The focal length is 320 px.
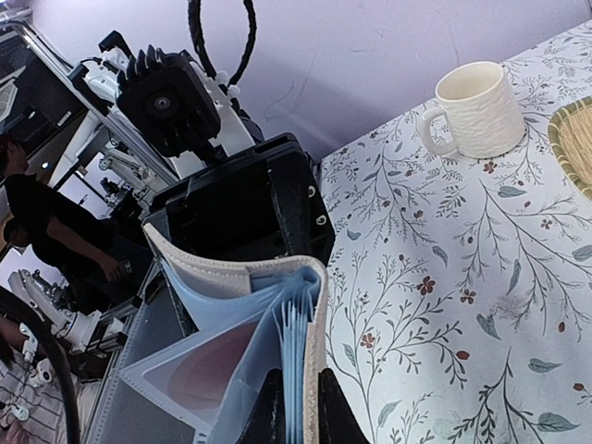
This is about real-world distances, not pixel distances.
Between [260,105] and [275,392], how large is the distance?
0.602m

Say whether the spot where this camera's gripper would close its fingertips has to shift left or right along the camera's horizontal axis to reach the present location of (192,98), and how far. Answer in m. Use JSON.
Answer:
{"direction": "left", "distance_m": 0.049}

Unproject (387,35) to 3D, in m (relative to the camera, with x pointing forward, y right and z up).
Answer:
(0.487, 0.162, 0.333)

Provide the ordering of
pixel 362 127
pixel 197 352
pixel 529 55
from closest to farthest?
1. pixel 197 352
2. pixel 529 55
3. pixel 362 127

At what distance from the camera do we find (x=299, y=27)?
49.4cm

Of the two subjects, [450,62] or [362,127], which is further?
[362,127]

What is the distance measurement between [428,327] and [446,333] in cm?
1.8

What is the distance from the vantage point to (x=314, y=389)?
0.223 feet

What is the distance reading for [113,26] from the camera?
0.487 metres

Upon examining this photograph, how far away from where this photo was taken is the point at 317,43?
0.512 meters

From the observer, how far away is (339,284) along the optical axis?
1.179 feet

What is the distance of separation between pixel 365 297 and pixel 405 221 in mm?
103

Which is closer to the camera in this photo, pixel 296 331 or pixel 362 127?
pixel 296 331

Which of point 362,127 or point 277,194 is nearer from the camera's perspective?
point 277,194

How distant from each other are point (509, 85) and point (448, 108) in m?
0.080

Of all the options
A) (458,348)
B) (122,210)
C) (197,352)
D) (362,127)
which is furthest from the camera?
(122,210)

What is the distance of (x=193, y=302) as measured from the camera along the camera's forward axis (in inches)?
4.68

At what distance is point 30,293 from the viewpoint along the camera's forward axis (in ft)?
2.181

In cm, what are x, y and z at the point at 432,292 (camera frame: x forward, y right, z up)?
(27.3, 12.7, -6.8)

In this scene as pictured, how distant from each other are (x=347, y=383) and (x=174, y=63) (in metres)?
0.283

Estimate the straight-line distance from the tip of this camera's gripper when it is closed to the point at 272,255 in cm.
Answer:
10.1

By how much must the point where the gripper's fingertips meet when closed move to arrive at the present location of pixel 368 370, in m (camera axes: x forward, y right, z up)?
(0.168, 0.064, -0.085)

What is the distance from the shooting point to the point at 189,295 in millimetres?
121

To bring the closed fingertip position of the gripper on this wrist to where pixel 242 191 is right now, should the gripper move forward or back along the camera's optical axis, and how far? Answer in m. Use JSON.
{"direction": "forward", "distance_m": 0.084}

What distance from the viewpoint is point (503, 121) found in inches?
11.24

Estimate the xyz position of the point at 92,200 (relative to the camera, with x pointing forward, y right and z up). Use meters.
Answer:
(3.190, -2.434, 0.238)

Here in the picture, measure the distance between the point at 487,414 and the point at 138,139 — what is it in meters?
0.782
